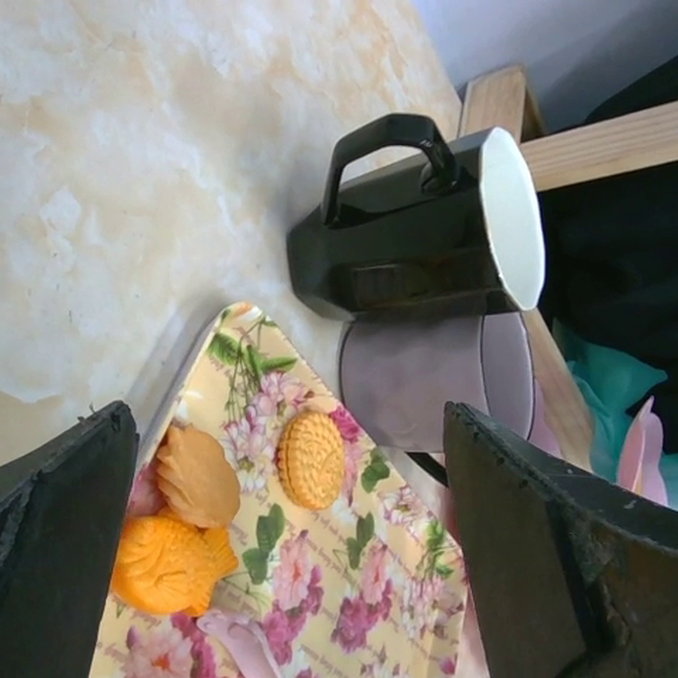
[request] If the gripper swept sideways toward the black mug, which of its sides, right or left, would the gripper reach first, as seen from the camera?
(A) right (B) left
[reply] B
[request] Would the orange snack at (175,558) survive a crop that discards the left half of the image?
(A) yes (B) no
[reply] B
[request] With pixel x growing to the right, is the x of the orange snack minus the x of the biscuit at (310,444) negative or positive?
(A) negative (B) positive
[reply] A
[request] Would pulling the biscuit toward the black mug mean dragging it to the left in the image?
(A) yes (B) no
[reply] B
